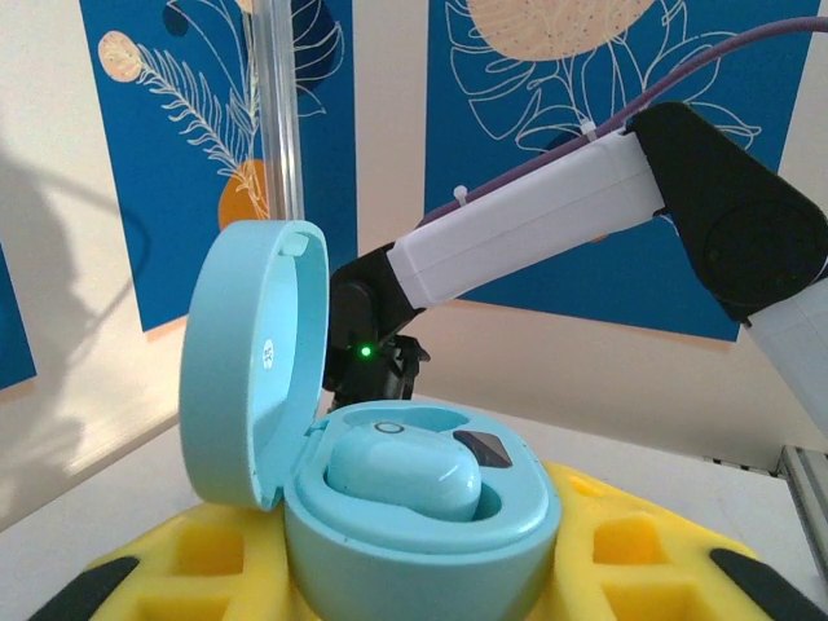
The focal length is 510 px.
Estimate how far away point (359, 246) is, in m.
0.797
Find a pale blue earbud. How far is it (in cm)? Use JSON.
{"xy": [415, 468], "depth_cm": 6.6}
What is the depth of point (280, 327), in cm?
8.4
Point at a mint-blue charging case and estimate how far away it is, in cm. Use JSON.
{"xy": [366, 559], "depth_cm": 5.6}
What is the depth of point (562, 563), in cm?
6.1
